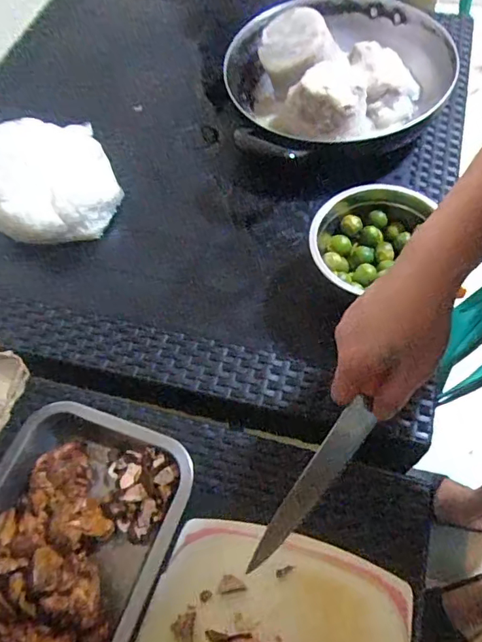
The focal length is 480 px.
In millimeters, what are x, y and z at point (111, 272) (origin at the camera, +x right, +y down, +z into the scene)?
(-166, -63, 642)

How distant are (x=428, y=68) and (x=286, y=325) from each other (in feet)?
1.527

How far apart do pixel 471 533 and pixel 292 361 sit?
0.842 metres

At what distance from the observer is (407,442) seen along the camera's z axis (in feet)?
1.628

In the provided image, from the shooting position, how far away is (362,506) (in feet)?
1.559

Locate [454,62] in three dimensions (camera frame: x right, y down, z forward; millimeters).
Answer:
(316, -382, 679)

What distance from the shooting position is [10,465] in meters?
0.506

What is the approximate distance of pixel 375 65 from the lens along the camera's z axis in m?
0.705

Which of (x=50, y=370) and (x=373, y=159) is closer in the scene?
(x=50, y=370)

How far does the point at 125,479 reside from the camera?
47.6cm

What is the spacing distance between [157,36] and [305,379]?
0.732 m

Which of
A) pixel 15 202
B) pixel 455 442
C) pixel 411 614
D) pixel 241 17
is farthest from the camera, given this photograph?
pixel 455 442

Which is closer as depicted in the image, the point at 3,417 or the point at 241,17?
the point at 3,417

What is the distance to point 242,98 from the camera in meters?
0.746

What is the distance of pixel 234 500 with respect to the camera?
0.490 meters

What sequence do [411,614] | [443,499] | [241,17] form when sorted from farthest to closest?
[443,499] → [241,17] → [411,614]

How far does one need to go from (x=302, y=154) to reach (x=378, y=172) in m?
0.129

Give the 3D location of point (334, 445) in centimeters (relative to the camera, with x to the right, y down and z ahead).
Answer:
(8.6, 11.3, 43.4)

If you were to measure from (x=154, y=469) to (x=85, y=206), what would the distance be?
1.163 ft

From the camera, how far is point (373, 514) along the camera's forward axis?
471mm

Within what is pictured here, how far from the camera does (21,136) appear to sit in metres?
0.649

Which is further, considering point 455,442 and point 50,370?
point 455,442

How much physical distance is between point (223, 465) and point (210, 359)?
4.80 inches
